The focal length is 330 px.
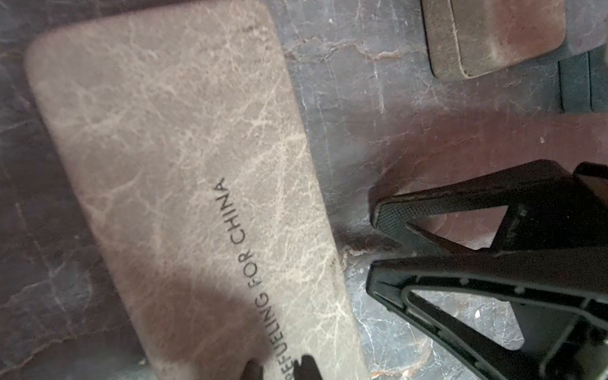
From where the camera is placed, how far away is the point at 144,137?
0.08 m

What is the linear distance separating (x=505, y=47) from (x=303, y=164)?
121mm

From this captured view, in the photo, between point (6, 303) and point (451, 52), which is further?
point (451, 52)

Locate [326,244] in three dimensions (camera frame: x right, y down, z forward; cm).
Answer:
(0.7, 1.7, 11.2)

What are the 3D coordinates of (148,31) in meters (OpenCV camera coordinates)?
(-0.039, -0.037, 0.079)

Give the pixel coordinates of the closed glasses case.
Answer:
[201,181]

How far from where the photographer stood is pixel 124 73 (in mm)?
77

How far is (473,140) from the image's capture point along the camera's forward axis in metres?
0.21

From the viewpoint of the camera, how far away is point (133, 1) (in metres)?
0.11

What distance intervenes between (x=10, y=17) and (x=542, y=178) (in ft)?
0.66

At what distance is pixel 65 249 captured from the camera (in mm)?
101

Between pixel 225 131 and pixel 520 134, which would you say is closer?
pixel 225 131

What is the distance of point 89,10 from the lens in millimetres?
99

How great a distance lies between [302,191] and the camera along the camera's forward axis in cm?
10.6

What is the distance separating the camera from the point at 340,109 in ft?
0.50

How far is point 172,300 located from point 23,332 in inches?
2.19

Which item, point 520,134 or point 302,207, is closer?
point 302,207

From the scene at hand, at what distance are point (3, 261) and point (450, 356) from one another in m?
0.23
